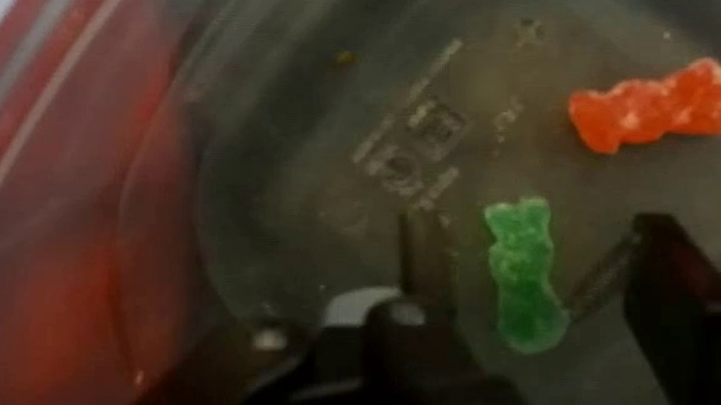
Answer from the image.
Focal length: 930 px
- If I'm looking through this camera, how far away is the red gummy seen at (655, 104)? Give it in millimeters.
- Around 166 mm.
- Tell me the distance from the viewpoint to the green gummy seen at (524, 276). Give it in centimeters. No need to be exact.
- Around 18 cm.
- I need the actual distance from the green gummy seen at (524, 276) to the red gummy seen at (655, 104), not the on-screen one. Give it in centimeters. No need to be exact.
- Around 4 cm.
